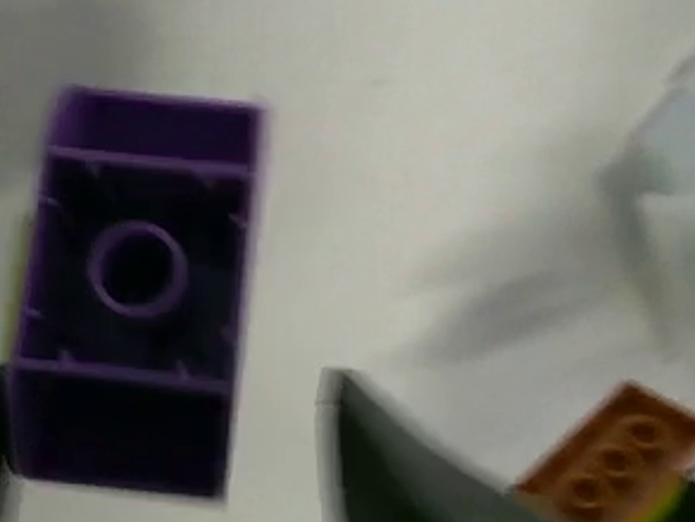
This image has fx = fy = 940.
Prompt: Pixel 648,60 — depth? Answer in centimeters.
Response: 37.4 centimeters.

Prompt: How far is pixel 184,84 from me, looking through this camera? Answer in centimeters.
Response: 22.4 centimeters.

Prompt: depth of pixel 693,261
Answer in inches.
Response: 16.4 inches.

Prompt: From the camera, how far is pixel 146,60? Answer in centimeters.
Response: 21.3 centimeters.

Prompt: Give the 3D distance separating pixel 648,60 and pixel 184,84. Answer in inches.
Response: 8.5 inches.

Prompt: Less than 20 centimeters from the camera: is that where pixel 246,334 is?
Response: No.

